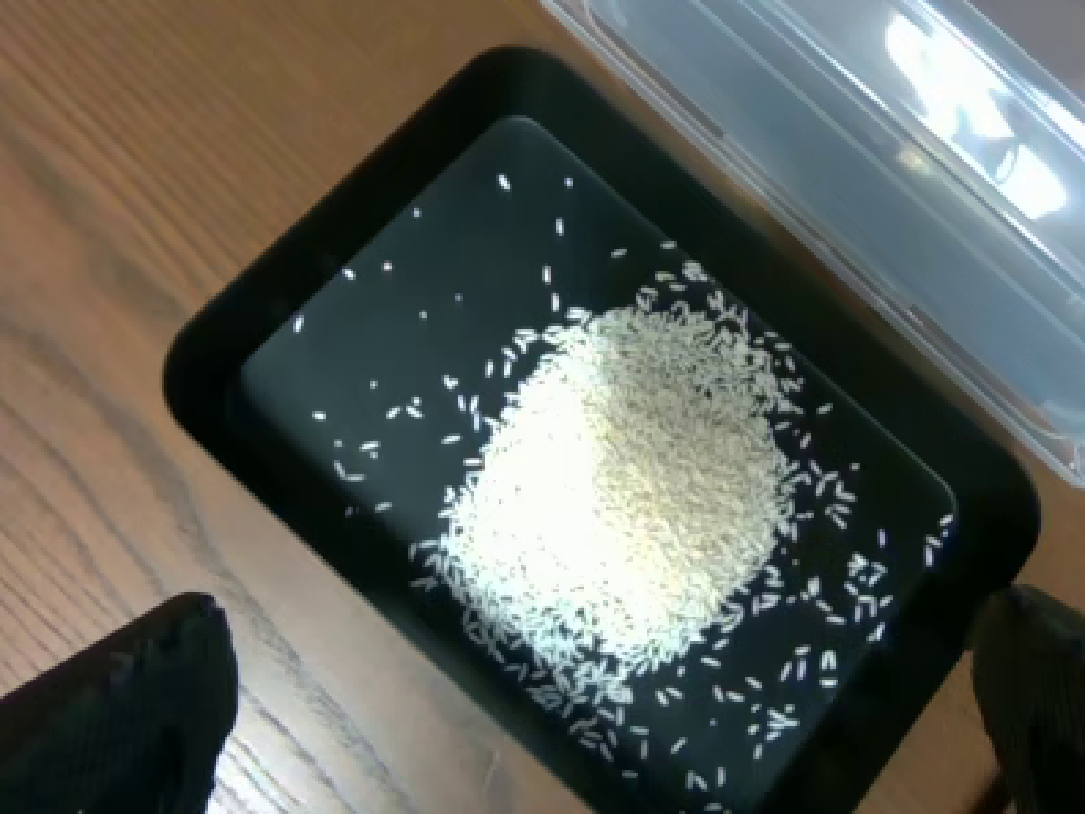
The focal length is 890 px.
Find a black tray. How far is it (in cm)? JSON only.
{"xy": [516, 124], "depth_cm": 36.8}
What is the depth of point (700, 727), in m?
0.324
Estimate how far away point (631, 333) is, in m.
0.354
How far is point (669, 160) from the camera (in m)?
0.355
